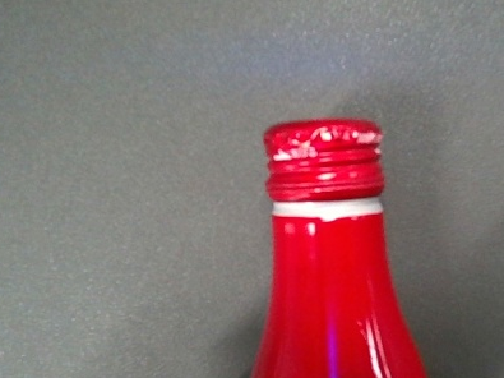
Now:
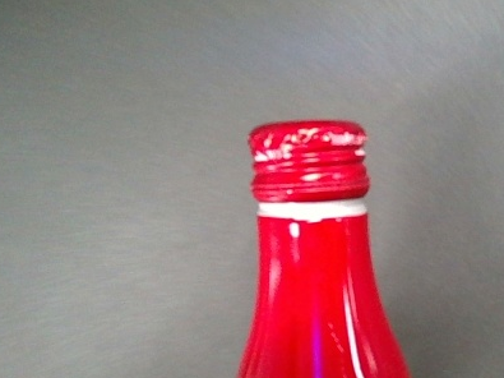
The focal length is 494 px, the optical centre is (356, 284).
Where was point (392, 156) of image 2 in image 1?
[261, 82]
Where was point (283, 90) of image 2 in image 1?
[100, 7]
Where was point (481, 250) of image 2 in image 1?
[398, 196]
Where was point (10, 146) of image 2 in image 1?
out of view
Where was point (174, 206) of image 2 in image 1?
out of view
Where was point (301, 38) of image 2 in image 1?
out of view
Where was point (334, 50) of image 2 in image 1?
out of view
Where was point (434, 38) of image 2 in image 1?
out of view
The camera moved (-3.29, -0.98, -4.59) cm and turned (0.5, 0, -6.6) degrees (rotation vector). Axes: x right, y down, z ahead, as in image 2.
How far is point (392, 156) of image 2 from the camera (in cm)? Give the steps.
In image 1: (261, 82)
Lens distortion: small
With the camera's turn undone = (261, 82) rotated by (-0.5, 0, 6.6) degrees = (285, 77)
Disparity in x = 285 - 392 = -107 px
Pixels from centre = 285 - 356 = -71 px
Depth = (focal length * move right - pixels from centre * move ahead) / disparity = (494 * (-3.29) - (-71) * (-4.59)) / (-107) = (-1625.26 - 325.89) / (-107) = -1951.15 / (-107) = 18.2 cm
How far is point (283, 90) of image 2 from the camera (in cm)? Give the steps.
In image 1: (100, 7)
Lens distortion: small
With the camera's turn undone = (100, 7) rotated by (-0.5, 0, 6.6) degrees = (134, -15)
Disparity in x = 134 - 283 = -149 px
Pixels from centre = 134 - 356 = -222 px
Depth = (focal length * move right - pixels from centre * move ahead) / disparity = (494 * (-3.29) - (-222) * (-4.59)) / (-149) = (-1625.26 - 1018.98) / (-149) = -2644.24 / (-149) = 17.7 cm
